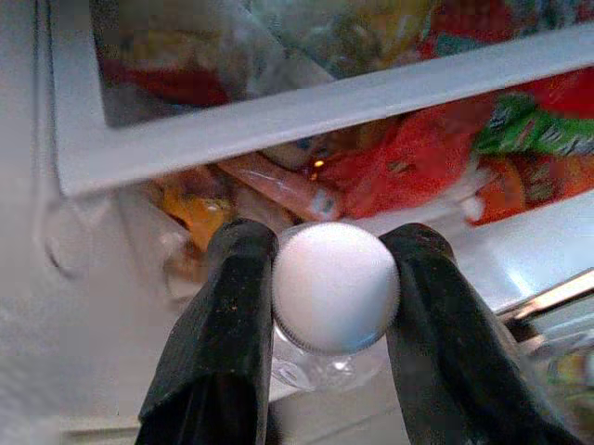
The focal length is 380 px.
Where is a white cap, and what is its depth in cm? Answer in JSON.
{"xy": [335, 273], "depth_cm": 8.4}
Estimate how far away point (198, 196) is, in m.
0.352
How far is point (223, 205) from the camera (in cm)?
36.3
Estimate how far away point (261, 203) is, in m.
0.393
